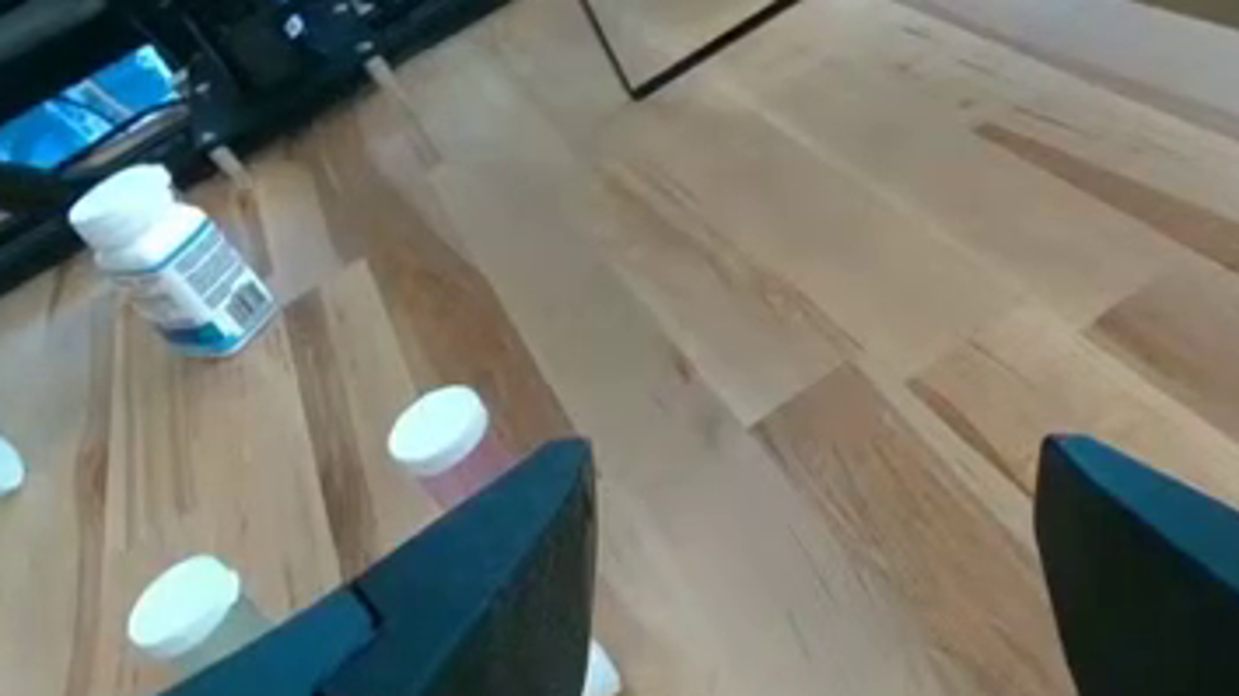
> Tearing strips off a print of this image starting at its bottom, which of the small pink bottle at [442, 442] or the white vial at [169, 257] is torn away first?
the small pink bottle
> If both were the same real size, which would look smaller in the photo: the small pink bottle at [442, 442] or the white vial?
the white vial
> In a horizontally flipped copy of this photo, which side of the small pink bottle at [442, 442] would the white vial be on: left or right?
right
> In this frame rotated by 180 degrees, is the small pink bottle at [442, 442] to the left or right of the white vial?
left
> If the camera were focused on the white vial, would switching to the small pink bottle at [442, 442] mean focusing farther away?
no
